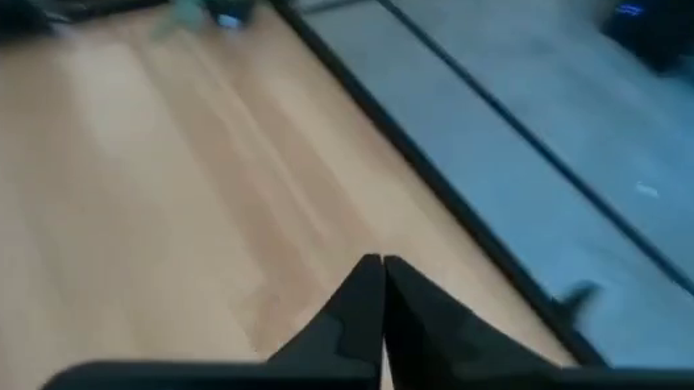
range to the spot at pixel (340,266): 0.48 meters
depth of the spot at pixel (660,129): 2.16 meters
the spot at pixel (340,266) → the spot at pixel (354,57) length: 1.75 meters
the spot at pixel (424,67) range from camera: 2.11 meters
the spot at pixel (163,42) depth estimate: 0.63 meters
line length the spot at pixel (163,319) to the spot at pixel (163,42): 0.41 meters
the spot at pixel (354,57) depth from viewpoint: 2.06 meters
